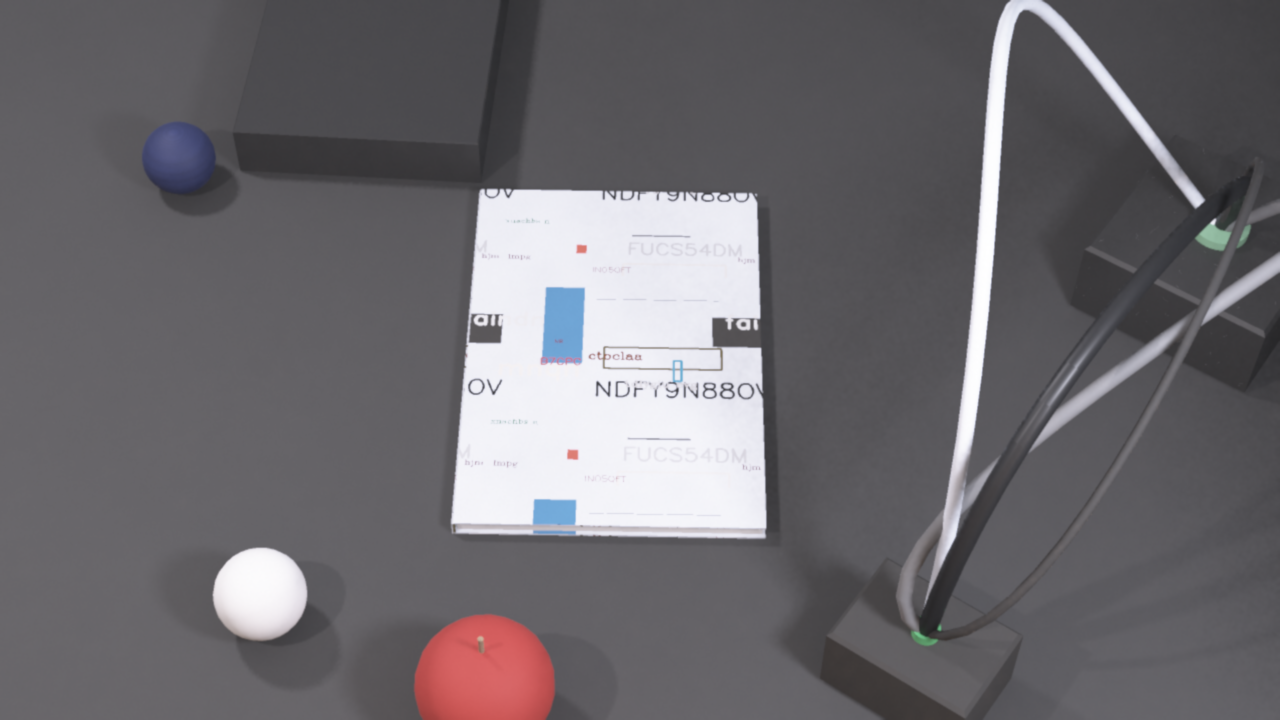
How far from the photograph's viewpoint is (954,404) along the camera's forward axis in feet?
3.51

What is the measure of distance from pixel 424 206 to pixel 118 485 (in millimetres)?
236

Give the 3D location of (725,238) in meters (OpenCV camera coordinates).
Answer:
(0.046, -0.066, 1.128)

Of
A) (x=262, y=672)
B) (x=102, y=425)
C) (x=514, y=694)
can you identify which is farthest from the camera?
(x=102, y=425)

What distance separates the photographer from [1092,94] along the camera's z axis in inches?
47.82

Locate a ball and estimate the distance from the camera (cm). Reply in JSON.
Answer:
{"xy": [178, 157], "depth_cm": 112.8}

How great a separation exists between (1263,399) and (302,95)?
0.54m

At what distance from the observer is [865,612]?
3.087 feet

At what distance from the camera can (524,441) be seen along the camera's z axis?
3.414ft

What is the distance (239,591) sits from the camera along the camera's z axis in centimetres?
94.8

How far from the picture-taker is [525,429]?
1.04 meters

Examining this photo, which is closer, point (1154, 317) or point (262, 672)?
point (262, 672)

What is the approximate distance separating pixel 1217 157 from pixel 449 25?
0.43 meters

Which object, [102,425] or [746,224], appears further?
[746,224]

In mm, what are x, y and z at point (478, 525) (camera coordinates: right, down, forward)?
(-79, 81, 1014)

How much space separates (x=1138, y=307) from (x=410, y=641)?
0.41 m

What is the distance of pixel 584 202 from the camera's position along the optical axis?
1144 mm

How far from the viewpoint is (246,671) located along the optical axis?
967 millimetres
